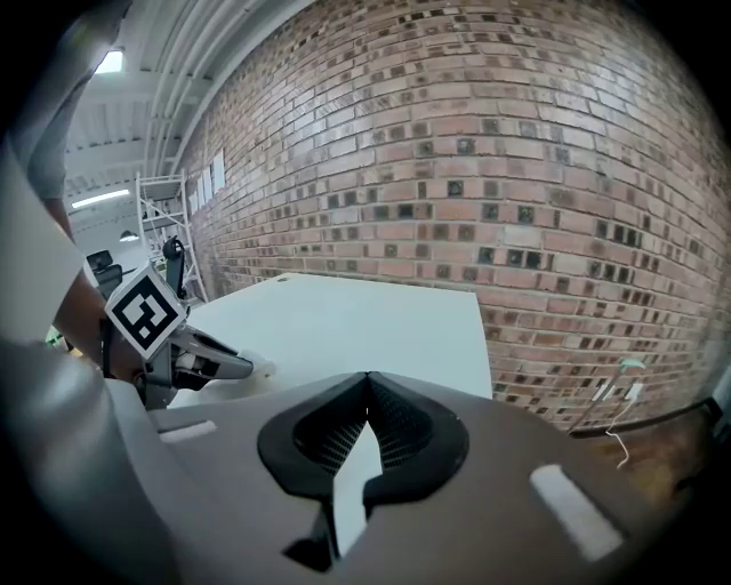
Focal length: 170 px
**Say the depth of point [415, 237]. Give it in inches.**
19.5 inches

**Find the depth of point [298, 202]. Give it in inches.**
25.5 inches

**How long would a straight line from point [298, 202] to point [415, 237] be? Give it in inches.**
19.7 inches

